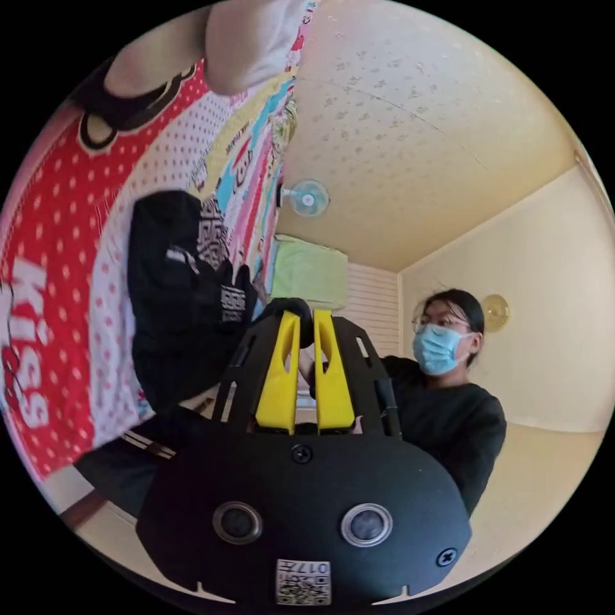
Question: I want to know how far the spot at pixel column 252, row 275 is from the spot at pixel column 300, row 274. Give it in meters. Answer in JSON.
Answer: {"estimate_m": 1.66}

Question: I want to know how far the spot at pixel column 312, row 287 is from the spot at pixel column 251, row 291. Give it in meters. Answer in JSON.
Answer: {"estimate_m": 1.85}

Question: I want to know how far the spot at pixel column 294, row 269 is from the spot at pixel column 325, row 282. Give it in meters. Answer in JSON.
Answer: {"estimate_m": 0.52}

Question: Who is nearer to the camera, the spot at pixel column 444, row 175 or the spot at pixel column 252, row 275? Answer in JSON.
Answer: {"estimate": "spot at pixel column 252, row 275"}

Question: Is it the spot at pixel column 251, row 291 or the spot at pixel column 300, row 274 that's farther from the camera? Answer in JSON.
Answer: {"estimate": "spot at pixel column 300, row 274"}

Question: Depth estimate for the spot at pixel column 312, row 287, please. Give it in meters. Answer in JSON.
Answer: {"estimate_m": 2.61}

